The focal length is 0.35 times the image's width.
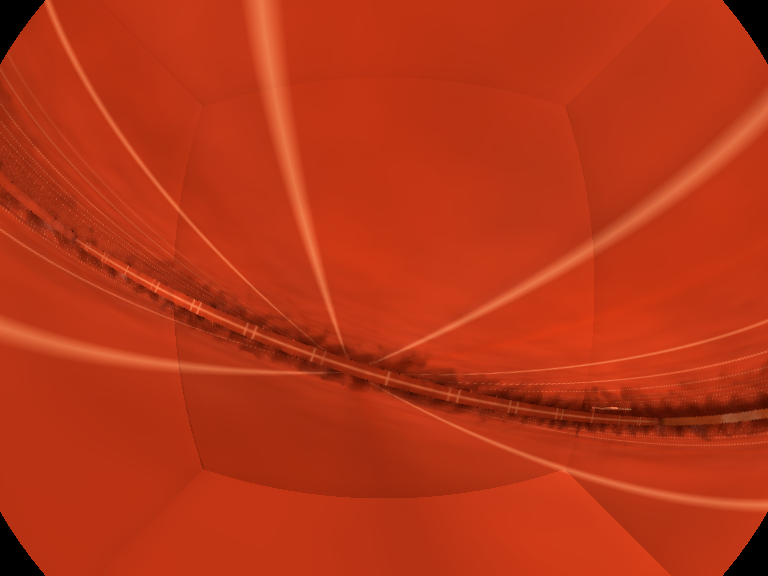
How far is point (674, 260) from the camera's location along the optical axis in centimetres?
7.7

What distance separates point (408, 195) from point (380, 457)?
0.103 meters

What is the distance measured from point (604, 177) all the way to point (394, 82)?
0.078 metres

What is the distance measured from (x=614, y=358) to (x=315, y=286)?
1.247 feet

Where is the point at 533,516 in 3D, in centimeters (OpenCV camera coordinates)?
(2.9, 4.4, 3.3)

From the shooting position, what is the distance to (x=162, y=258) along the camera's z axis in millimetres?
506

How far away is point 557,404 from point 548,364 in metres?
1.378

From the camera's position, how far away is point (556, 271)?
0.131 metres

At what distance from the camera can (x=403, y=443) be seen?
0.088 meters

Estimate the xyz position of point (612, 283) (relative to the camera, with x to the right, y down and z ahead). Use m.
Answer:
(0.135, -0.003, 0.118)

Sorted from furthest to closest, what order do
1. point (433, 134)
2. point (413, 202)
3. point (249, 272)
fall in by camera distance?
point (249, 272) → point (413, 202) → point (433, 134)

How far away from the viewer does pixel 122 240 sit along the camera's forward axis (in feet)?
1.659

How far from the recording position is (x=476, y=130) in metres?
0.073

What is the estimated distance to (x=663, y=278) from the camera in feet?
0.301

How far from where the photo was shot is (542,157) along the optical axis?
0.072m

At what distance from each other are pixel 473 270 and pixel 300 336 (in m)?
1.119

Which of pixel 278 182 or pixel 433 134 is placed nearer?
pixel 433 134

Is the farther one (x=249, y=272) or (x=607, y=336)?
(x=249, y=272)

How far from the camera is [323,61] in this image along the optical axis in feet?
0.201

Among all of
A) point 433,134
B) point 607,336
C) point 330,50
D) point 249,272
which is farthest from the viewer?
point 249,272

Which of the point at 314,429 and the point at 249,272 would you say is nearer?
the point at 314,429

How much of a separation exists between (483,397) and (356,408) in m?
1.906

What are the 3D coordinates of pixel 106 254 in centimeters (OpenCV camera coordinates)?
(-286.1, -34.5, 168.0)
